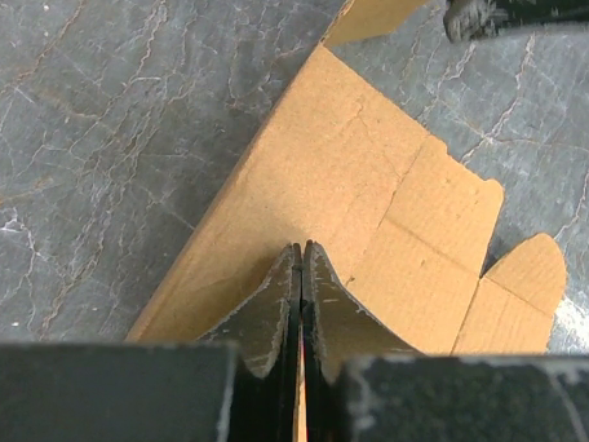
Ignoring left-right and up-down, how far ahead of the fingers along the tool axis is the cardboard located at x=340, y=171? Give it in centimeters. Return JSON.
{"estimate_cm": 2.7}
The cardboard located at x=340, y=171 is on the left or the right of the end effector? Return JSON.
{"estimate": "right"}
